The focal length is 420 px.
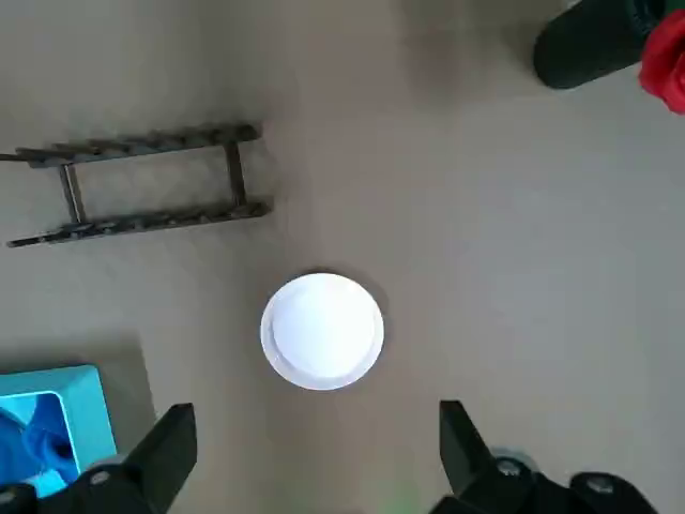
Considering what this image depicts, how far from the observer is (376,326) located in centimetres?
63.9

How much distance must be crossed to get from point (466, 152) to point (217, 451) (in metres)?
0.609

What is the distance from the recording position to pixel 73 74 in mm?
561

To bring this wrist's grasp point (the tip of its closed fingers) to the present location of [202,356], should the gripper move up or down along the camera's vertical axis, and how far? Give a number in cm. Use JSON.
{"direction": "down", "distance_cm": 9.6}

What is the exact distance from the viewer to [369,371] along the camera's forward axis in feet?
2.151

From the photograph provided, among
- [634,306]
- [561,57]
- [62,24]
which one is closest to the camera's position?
[561,57]

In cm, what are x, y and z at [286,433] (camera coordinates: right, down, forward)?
(-9.4, 28.3, 67.1)

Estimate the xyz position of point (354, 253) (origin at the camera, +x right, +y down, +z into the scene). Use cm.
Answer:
(1.6, -0.8, 62.1)

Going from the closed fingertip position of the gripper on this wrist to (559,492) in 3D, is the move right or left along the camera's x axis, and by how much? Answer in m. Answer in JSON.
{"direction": "right", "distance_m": 0.058}

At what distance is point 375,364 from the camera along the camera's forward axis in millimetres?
654

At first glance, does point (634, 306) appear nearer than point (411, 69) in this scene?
No

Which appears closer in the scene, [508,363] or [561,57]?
[561,57]

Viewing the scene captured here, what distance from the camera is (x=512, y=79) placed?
58.1 cm

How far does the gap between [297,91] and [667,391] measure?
2.488ft

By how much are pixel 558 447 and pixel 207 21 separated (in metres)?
0.850

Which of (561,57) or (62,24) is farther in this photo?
(62,24)

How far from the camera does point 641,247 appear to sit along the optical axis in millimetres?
633

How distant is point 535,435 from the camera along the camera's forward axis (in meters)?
0.687

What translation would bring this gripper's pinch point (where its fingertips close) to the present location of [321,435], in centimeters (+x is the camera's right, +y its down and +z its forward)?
(-2.8, 23.3, 51.9)

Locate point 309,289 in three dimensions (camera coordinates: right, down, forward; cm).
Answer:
(-5.1, 4.6, 62.7)

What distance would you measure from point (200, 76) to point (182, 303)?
32.7 centimetres

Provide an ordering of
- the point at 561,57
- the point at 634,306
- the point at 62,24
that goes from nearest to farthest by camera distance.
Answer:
the point at 561,57 → the point at 62,24 → the point at 634,306

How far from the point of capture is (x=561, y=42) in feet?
1.671

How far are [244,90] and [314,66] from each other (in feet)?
0.334

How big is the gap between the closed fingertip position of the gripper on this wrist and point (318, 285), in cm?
47.1

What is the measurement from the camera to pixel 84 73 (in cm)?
56.1

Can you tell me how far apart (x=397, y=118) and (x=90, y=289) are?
20.43 inches
